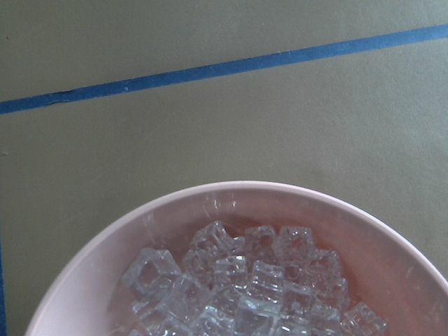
> In this image, is the ice at (151,274) narrower than 1.7 cm?
nope
> The pink bowl vs the ice at (151,274), which is nearer the lens?
The nearer one is the pink bowl.
